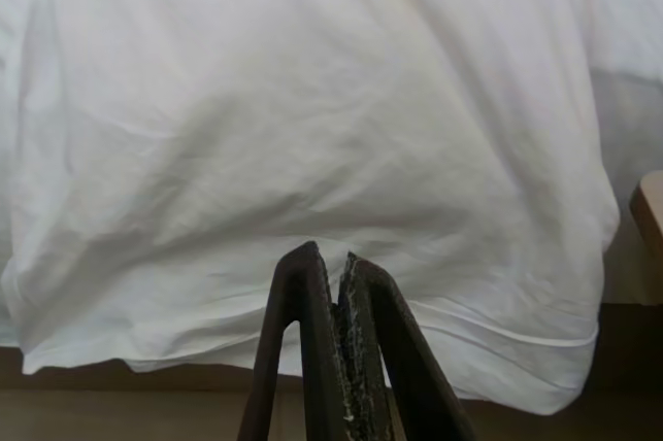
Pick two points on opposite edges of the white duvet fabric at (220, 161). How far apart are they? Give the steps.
Actual size ≈ 35.6 cm
Edge pixels: (13, 154), (603, 174)
Size in pixels = sqrt((603 - 13)^2 + (174 - 154)^2) = 590 px
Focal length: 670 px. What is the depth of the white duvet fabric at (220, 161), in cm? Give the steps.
Depth = focal length * actual size / size in pixels = 670 * 35.6 / 590 = 40.4 cm
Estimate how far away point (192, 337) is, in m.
0.452
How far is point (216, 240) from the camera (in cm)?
42.3
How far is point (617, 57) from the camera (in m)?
0.445
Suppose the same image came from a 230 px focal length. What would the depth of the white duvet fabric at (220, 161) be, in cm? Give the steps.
Depth = focal length * actual size / size in pixels = 230 * 35.6 / 590 = 13.9 cm
